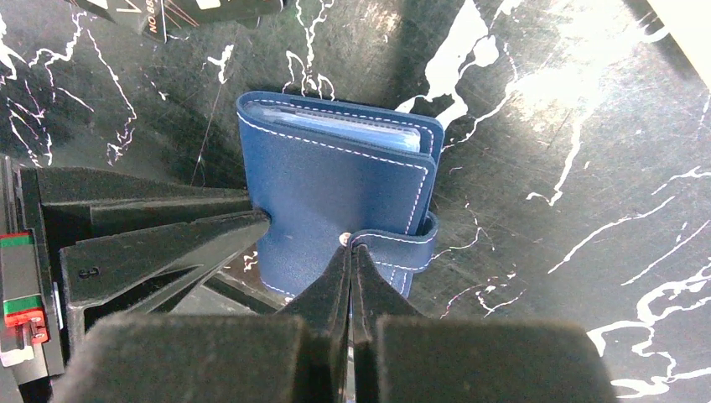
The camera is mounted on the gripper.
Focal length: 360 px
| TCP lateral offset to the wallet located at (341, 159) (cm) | left by 0.3 |
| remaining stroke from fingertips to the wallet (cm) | 1.7 |
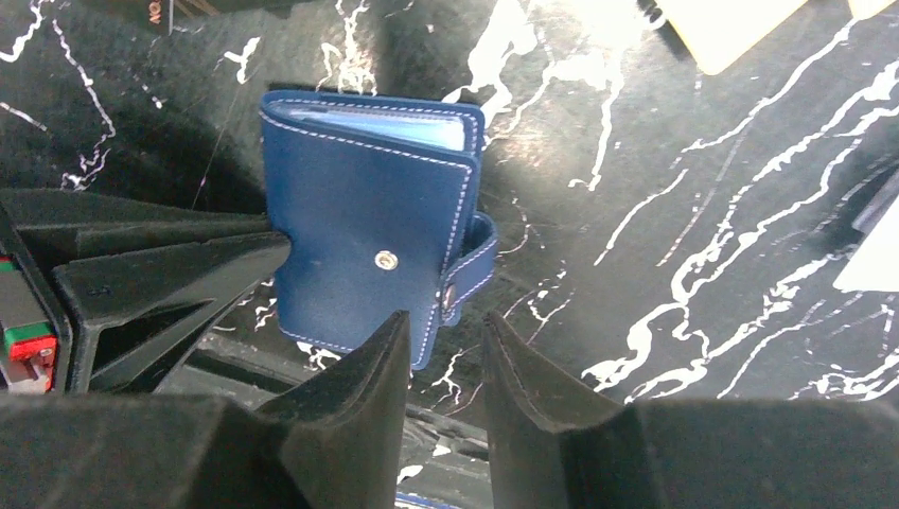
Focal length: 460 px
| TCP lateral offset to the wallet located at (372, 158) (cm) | left by 2.3 |
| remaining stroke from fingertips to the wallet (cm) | 4.3 |
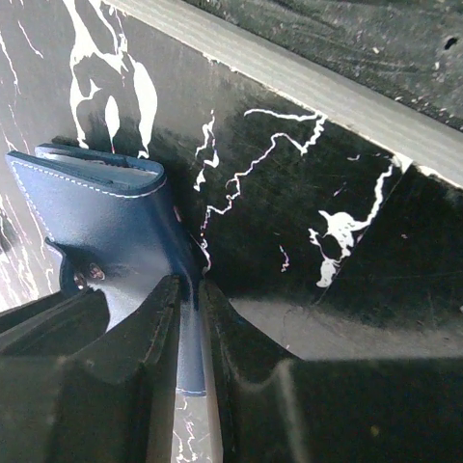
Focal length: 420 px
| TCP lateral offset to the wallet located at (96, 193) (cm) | left by 2.9 |
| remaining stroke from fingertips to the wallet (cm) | 1.2 |
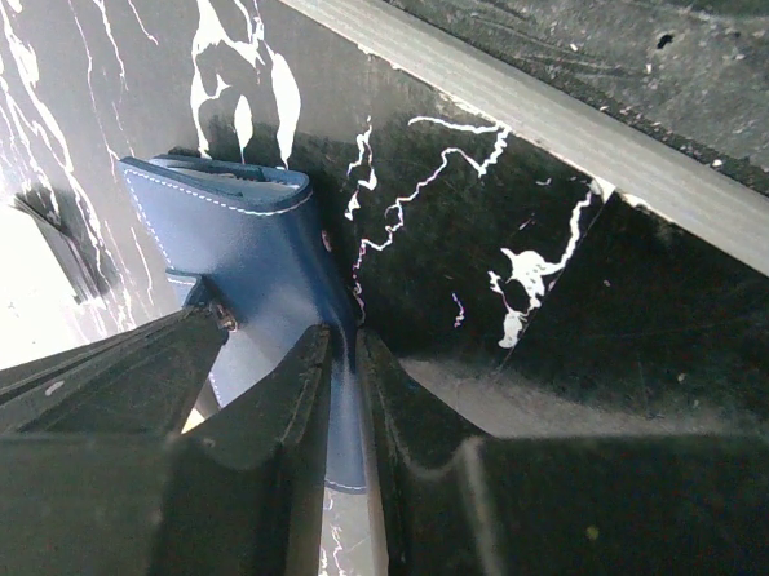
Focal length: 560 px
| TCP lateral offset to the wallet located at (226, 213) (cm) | left by 2.7 |
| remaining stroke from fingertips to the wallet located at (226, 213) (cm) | 1.4 |
